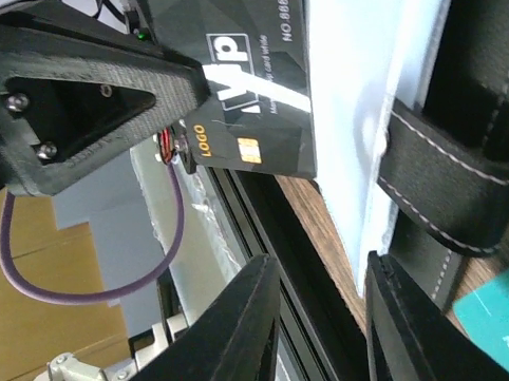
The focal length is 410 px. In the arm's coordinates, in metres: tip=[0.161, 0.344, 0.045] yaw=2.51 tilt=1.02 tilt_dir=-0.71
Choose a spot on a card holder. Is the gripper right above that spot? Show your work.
Card holder: pixel (457, 171)
Where the gripper would land: (415, 239)
Gap right in the picture ≈ 0.020 m
Gap up in the picture ≈ 0.032 m
Picture right, in the arm's axes = (cos(yaw), sin(yaw)) = (cos(2.51), sin(2.51)) = (-0.807, 0.590)
Picture up, in the arm's axes = (-sin(yaw), cos(yaw)) = (-0.590, -0.807)
Move = gap right × picture right + gap up × picture up = 0.020 × (-0.807, 0.590) + 0.032 × (-0.590, -0.807) = (-0.035, -0.014) m
Goal = tip + move = (0.161, 0.344) + (-0.035, -0.014) = (0.126, 0.330) m
Distance to move = √((-0.035)² + (-0.014)²) = 0.038 m
Lined up (within 0.02 m)? 0.038 ≥ 0.02, so no
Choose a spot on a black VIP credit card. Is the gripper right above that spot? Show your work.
Black VIP credit card: pixel (225, 0)
Where the gripper would land: (415, 239)
Gap right in the picture ≈ -0.068 m
Gap up in the picture ≈ 0.058 m
Picture right, in the arm's axes = (cos(yaw), sin(yaw)) = (cos(2.51), sin(2.51)) = (-0.807, 0.590)
Picture up, in the arm's axes = (-sin(yaw), cos(yaw)) = (-0.590, -0.807)
Move = gap right × picture right + gap up × picture up = -0.068 × (-0.807, 0.590) + 0.058 × (-0.590, -0.807) = (0.021, -0.087) m
Goal = tip + move = (0.161, 0.344) + (0.021, -0.087) = (0.182, 0.257) m
Distance to move = √(0.021² + (-0.087)²) = 0.089 m
Lined up (within 0.02 m)? 0.089 ≥ 0.02, so no
